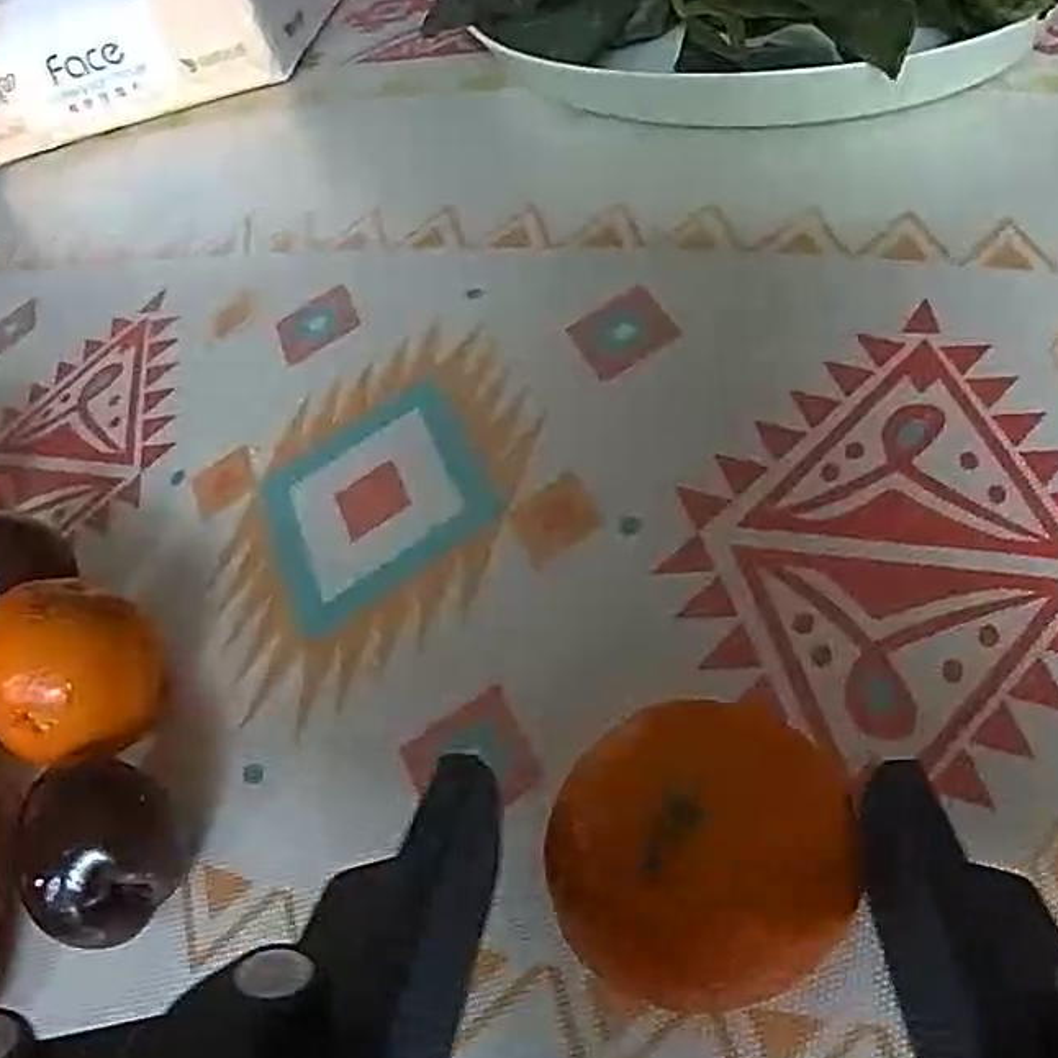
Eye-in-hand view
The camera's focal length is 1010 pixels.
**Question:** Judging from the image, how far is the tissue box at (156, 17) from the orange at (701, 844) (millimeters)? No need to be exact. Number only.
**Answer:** 300

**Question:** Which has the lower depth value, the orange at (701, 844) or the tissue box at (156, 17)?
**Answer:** orange

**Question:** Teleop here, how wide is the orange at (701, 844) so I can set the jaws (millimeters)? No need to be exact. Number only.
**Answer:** 34

